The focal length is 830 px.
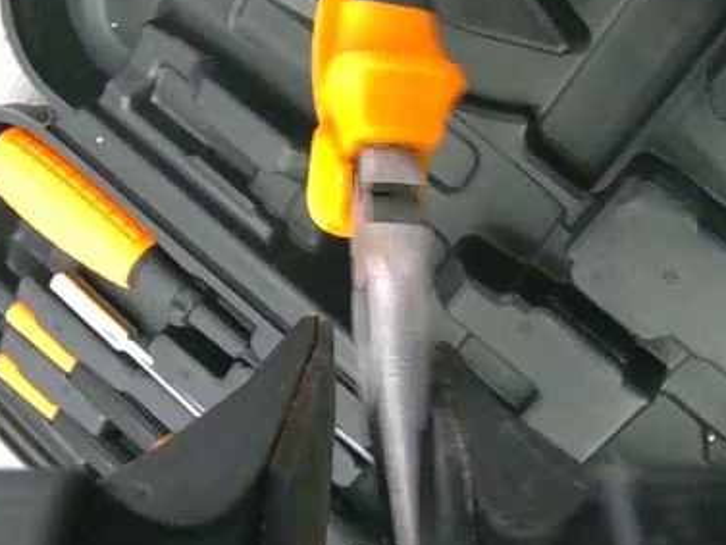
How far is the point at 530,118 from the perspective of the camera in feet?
0.659

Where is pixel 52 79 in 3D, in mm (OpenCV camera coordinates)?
(-91, -56, 244)

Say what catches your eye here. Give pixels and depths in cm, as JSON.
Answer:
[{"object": "pliers", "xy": [384, 97], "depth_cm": 12.3}]

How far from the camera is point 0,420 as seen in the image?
1.087ft

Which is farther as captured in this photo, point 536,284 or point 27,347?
point 27,347

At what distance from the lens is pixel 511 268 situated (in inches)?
8.41

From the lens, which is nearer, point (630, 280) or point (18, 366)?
point (630, 280)

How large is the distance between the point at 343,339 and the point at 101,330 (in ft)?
0.339

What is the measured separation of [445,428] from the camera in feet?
0.333

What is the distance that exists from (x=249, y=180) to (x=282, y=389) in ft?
0.439

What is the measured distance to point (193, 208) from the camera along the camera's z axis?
9.20 inches

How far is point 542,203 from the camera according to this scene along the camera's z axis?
0.687ft

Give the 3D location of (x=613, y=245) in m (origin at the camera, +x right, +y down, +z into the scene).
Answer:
(0.056, -0.006, 0.185)

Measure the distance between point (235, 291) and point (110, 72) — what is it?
0.079m

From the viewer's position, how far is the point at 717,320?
7.12 inches

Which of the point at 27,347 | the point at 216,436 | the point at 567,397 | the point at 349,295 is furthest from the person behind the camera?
the point at 27,347

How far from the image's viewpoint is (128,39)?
9.95 inches

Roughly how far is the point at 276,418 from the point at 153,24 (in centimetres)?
16.9
